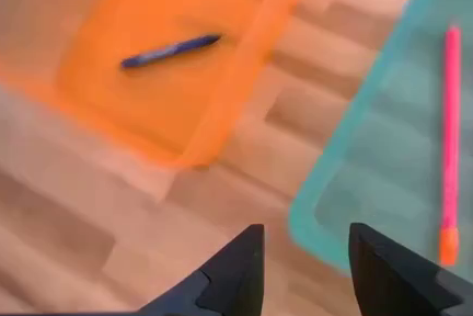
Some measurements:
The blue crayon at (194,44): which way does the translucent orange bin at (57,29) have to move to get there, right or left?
Right
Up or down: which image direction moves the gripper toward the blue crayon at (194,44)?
Up
